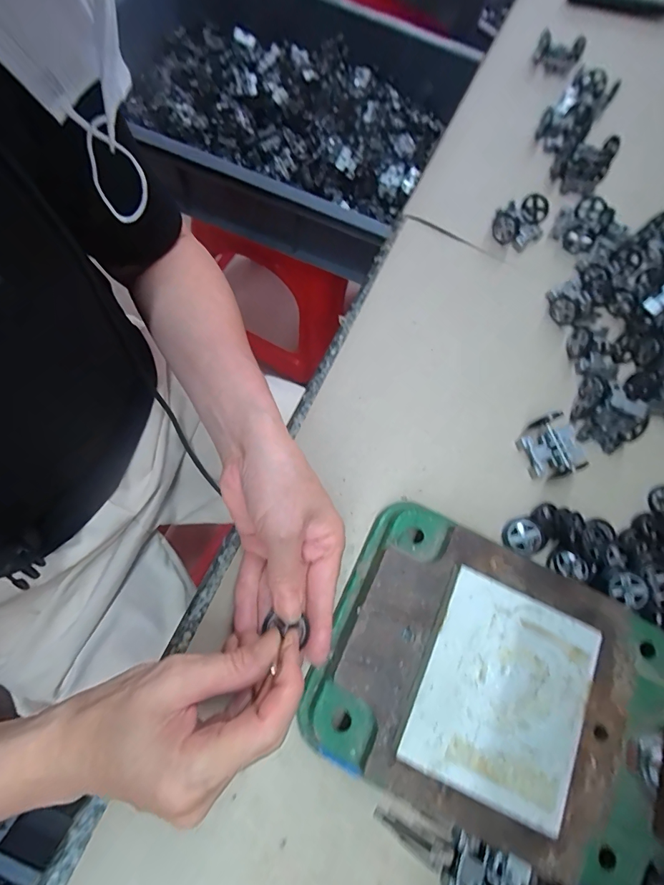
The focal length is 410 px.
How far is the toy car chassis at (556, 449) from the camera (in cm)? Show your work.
Endpoints: (536, 418), (565, 476)
True size ≈ 5.1 cm
Size in pixels = sqrt((565 - 536)^2 + (476 - 418)^2) = 65 px
Distance from the camera = focal length * true size / size in pixels = 410 * 5.1 / 65 = 32.2 cm
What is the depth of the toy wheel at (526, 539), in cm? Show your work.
Endpoints: (506, 523), (541, 550)
True size ≈ 3.3 cm
Size in pixels = sqrt((541 - 506)^2 + (550 - 523)^2) = 44 px
Distance from the camera = focal length * true size / size in pixels = 410 * 3.3 / 44 = 30.8 cm
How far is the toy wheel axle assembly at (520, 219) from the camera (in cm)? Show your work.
Endpoints: (523, 198), (523, 250)
True size ≈ 5.0 cm
Size in pixels = 250 - 198 = 52 px
Distance from the camera = focal length * true size / size in pixels = 410 * 5.0 / 52 = 39.4 cm
